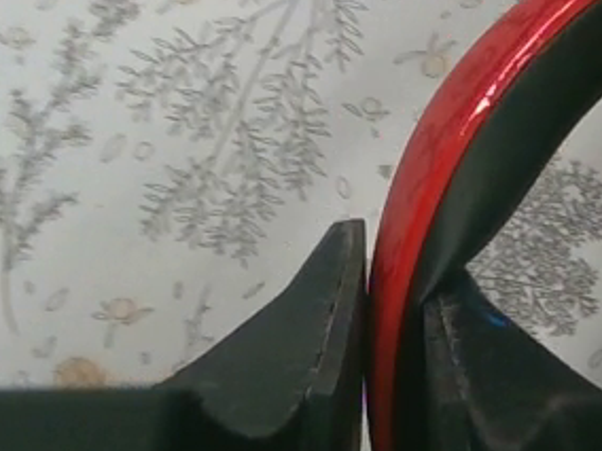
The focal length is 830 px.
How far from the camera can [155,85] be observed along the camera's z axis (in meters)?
0.305

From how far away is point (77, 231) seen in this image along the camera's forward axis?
1.000 feet

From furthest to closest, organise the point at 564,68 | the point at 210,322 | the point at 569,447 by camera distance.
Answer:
1. the point at 210,322
2. the point at 564,68
3. the point at 569,447

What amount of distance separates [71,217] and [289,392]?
0.787ft

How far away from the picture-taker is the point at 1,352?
1.002 feet

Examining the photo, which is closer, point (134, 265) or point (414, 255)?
point (414, 255)

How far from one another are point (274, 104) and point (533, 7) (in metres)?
0.190

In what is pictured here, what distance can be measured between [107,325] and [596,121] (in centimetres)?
18.3

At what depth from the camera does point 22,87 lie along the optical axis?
1.031ft

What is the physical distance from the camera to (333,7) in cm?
29.7

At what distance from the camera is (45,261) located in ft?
1.003

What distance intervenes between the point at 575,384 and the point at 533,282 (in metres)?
0.201

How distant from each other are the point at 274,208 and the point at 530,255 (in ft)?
0.294

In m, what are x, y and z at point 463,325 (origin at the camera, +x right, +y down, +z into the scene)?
(0.019, 0.012, 0.098)

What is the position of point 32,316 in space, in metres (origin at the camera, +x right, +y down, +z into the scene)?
(-0.092, 0.031, 0.305)

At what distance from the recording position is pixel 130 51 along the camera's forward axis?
308 millimetres

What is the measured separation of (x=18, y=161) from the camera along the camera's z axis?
0.312m

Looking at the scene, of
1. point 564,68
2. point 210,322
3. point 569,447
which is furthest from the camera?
point 210,322

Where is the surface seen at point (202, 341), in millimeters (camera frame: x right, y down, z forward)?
(-33, 39, 293)

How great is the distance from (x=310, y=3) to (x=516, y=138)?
20.2cm

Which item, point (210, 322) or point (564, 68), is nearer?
point (564, 68)

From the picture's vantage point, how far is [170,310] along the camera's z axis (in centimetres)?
29.6

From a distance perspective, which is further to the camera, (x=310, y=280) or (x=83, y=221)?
(x=83, y=221)
